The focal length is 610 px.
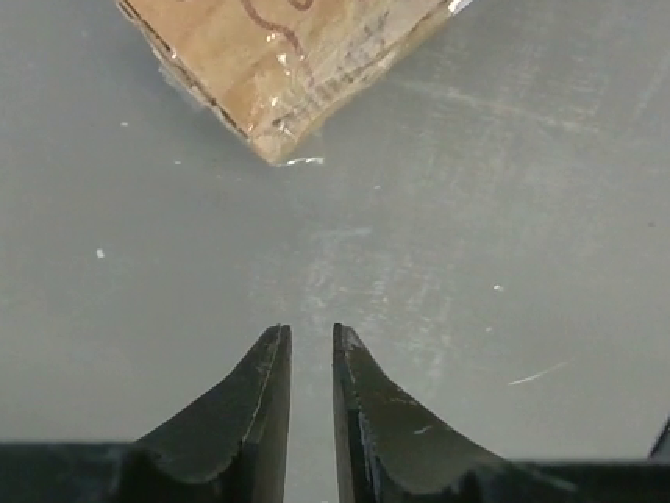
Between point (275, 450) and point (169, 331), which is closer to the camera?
point (275, 450)

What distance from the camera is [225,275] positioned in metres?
0.285

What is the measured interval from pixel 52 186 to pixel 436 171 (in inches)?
6.81

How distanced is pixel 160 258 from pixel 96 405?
95mm

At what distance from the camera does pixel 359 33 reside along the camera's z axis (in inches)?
6.94

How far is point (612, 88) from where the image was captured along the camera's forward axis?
24.9 cm

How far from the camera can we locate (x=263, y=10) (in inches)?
6.92

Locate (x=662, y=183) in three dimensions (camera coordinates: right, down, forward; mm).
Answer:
(137, -28, 261)

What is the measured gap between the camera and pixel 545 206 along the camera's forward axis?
267mm

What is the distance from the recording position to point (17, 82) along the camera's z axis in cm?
25.7

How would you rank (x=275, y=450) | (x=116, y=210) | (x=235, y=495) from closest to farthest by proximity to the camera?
(x=235, y=495), (x=275, y=450), (x=116, y=210)

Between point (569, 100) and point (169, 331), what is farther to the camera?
point (169, 331)

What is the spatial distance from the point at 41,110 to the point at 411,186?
0.542ft

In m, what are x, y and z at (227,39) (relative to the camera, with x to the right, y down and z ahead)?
(-0.032, -0.062, 0.179)

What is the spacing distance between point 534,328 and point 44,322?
23.9cm

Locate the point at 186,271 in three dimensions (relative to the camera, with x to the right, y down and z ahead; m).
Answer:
(-0.070, 0.009, 0.285)

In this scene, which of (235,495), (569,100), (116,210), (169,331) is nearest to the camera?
(235,495)

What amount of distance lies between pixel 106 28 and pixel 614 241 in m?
0.234

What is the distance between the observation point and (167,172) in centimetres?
26.9

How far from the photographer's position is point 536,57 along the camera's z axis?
0.246 meters

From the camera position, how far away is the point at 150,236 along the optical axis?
28.0cm

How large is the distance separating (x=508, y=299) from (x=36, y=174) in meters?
0.223

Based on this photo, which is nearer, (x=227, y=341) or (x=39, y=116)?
(x=39, y=116)
